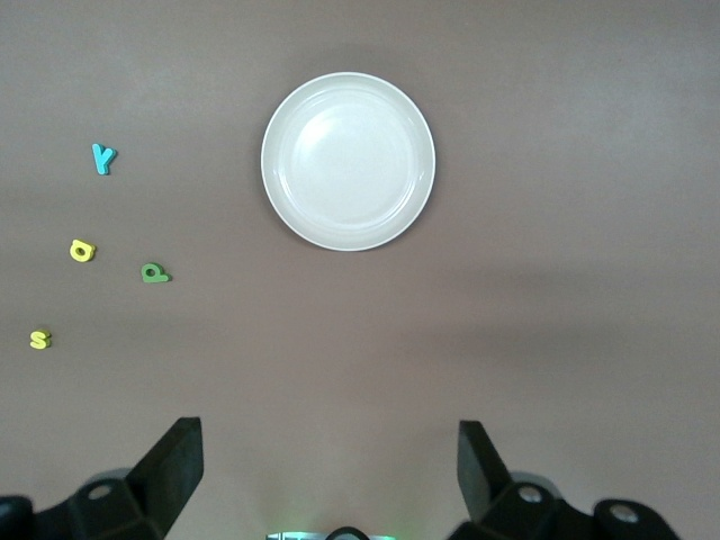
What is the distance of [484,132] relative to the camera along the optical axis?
0.509 metres

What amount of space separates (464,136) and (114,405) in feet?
1.907

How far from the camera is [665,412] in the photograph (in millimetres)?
596

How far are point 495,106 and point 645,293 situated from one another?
0.309m

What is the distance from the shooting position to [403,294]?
21.89 inches

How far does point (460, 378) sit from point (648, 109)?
0.398m

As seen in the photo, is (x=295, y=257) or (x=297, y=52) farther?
(x=295, y=257)

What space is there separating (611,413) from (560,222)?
0.929 feet

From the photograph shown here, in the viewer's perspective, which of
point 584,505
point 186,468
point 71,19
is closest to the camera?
point 186,468

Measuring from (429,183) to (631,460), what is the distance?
494mm

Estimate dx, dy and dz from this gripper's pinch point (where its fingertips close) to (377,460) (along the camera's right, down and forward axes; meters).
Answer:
(0.031, 0.209, 0.452)

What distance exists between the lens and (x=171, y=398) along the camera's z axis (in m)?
0.592

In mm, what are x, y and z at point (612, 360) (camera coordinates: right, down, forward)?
(334, 119, 578)

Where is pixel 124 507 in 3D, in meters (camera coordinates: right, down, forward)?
(-0.057, 0.056, 0.102)

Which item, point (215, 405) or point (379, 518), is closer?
point (215, 405)

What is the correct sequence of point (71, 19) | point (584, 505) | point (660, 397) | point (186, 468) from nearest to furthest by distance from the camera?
point (186, 468), point (71, 19), point (660, 397), point (584, 505)

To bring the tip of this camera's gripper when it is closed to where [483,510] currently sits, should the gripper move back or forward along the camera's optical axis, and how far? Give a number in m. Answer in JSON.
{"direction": "back", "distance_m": 0.046}

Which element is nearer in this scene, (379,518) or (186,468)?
(186,468)

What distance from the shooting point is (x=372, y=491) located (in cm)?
62.8

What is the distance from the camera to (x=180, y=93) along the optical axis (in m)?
0.497

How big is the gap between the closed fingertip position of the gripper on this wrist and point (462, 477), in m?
0.050

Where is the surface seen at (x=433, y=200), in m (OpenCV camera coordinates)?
(0.086, -0.086, 0.527)

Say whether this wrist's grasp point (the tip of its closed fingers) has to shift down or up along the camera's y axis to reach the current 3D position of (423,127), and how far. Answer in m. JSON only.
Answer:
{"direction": "up", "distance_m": 0.221}

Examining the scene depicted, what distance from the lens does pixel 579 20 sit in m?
0.481

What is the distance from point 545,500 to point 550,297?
1.631ft

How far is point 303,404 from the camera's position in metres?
0.594

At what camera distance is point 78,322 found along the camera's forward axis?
1.854ft
